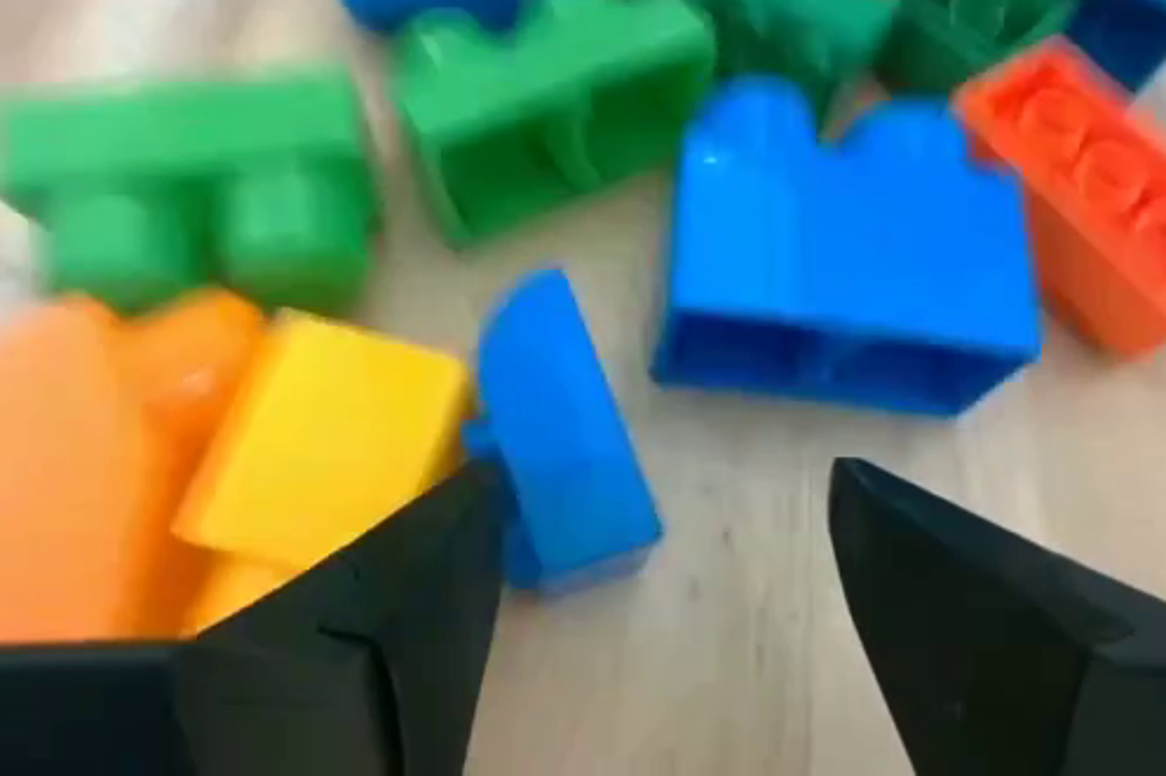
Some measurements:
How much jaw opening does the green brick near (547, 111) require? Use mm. Approximately 40 millimeters.
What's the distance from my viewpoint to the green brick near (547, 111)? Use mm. Close to 147 millimeters.
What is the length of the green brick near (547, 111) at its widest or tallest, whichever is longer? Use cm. Somewhere around 6.2 centimeters.
